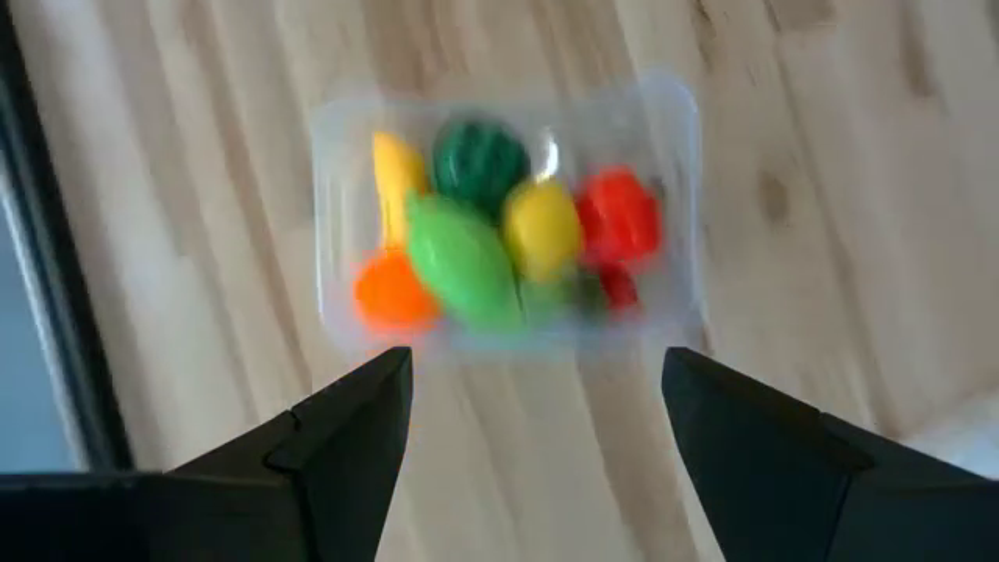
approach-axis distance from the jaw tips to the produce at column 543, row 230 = 17 cm
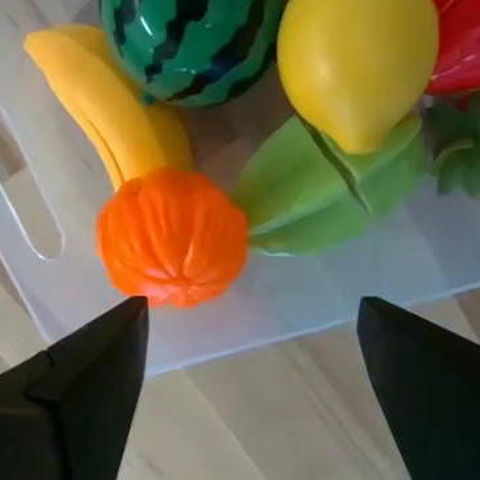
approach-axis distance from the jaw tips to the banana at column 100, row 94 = 7 cm
